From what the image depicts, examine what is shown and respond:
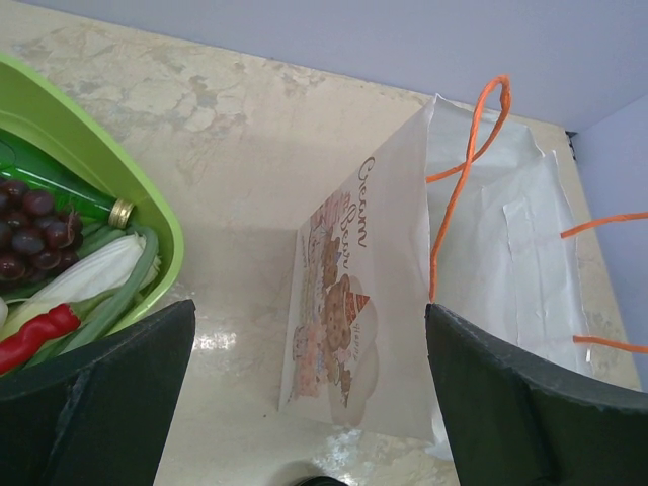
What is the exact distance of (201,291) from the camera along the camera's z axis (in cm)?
42.1

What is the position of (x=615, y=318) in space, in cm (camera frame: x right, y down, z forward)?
(49.9, 12.7, 68.4)

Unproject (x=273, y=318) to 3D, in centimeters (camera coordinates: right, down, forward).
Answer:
(-6.3, 8.1, 44.3)

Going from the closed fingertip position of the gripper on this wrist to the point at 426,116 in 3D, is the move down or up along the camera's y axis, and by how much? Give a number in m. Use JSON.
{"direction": "up", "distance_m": 0.104}

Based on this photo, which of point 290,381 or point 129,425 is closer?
point 129,425

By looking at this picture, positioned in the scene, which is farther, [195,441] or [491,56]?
[491,56]

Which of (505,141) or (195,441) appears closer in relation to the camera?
(505,141)

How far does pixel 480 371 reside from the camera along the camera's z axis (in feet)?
0.32

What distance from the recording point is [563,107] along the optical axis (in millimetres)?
736

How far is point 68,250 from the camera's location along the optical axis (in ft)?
1.08

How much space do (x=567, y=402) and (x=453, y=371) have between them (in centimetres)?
5.5

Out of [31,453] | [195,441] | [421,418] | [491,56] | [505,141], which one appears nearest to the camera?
[31,453]

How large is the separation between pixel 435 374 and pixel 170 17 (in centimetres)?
52.0

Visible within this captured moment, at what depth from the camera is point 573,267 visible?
0.893 ft

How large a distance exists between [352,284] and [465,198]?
142 mm

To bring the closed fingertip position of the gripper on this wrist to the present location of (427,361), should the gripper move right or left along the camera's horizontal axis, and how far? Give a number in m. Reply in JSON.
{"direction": "right", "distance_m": 0.059}

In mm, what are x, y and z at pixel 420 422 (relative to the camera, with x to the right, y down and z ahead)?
(47, 92, 204)

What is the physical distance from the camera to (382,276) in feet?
0.83

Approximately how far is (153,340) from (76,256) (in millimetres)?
286

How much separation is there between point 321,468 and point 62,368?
1.295 feet

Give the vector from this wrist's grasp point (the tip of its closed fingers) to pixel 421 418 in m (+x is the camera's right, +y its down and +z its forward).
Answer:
(0.055, 0.065, 0.055)

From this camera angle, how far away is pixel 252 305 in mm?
437

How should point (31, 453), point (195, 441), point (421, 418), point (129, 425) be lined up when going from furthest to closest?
point (195, 441) > point (421, 418) > point (129, 425) > point (31, 453)

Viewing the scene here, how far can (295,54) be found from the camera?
1.802 feet

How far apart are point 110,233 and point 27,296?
83 millimetres

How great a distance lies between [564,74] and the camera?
0.65 meters

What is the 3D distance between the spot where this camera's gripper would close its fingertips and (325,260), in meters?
0.21
